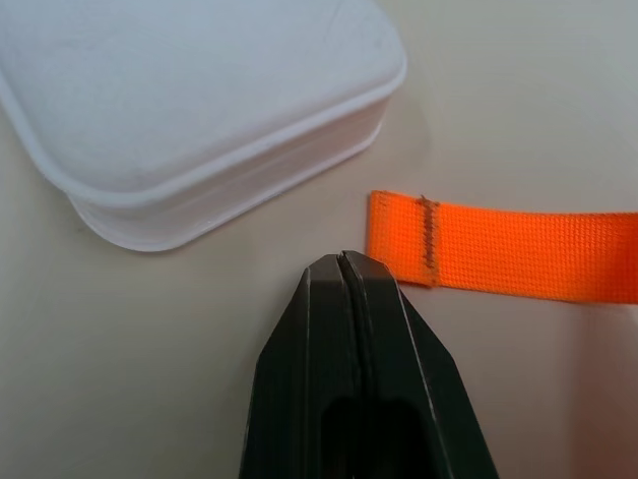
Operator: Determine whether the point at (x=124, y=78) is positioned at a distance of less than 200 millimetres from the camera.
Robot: yes
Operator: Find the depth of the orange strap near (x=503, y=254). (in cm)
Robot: I'd estimate 10.6 centimetres.
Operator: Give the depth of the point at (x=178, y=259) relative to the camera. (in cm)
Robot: 9.5 centimetres or so.
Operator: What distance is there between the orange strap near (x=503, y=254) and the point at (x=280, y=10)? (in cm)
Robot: It's about 8.2 centimetres.
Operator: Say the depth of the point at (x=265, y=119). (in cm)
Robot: Somewhere near 8.1 centimetres.
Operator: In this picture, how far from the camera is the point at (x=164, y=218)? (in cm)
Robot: The depth is 8.1 centimetres.
